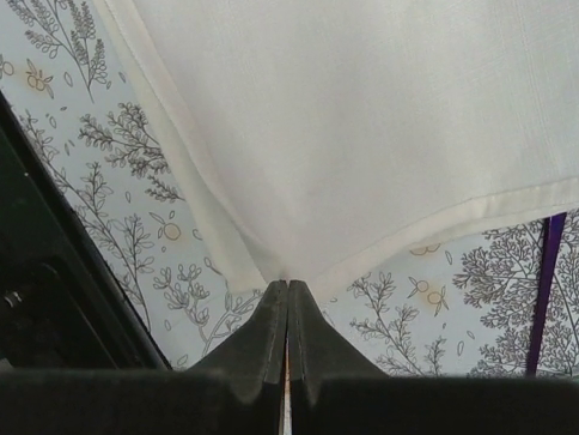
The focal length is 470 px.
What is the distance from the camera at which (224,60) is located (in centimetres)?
20.8

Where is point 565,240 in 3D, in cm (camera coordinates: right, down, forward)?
(12.6, 1.0, 21.2)

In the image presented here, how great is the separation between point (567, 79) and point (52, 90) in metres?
0.228

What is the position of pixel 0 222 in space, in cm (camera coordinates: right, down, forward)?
(-16.0, 0.3, 26.0)

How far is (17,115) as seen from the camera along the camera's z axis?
0.232 m

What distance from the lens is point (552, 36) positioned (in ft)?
0.602

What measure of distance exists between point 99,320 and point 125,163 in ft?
0.324

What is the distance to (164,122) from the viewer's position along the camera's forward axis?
222 mm

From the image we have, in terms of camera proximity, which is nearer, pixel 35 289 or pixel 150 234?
pixel 150 234

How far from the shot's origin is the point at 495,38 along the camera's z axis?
188mm

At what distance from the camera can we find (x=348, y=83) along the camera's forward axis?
0.202m

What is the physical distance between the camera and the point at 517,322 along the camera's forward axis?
0.756ft

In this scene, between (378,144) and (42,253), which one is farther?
(42,253)

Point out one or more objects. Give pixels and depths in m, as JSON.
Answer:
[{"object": "purple handle", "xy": [541, 297], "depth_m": 0.221}]

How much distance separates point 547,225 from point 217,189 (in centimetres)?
15.4

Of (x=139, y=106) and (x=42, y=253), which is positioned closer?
(x=139, y=106)

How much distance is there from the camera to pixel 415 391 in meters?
0.032

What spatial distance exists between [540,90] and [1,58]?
0.242 m
